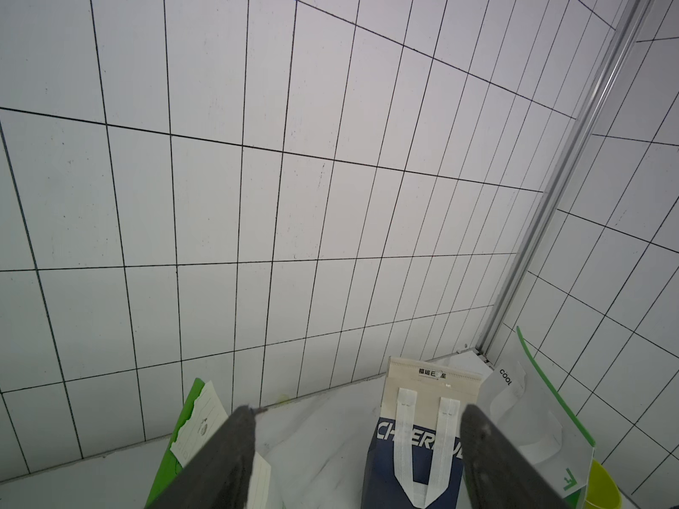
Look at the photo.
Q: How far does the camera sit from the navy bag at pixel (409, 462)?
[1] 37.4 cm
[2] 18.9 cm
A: 1
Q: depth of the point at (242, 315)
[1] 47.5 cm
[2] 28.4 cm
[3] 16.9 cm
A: 1
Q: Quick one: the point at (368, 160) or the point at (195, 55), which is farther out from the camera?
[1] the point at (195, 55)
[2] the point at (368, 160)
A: 2
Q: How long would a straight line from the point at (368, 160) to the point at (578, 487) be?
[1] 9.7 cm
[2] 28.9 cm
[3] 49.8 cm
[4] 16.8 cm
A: 3
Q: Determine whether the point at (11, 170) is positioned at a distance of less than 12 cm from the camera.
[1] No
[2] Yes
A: 1
